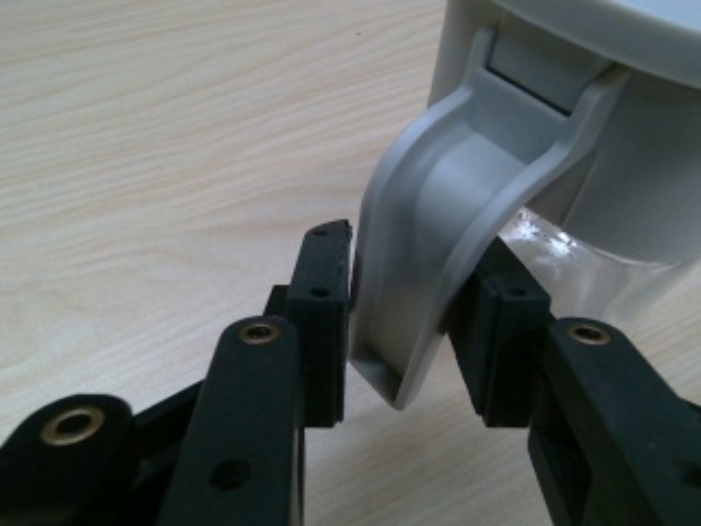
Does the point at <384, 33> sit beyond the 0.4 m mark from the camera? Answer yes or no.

no

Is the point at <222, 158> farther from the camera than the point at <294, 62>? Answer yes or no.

no

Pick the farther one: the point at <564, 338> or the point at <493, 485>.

The point at <493, 485> is the more distant one.

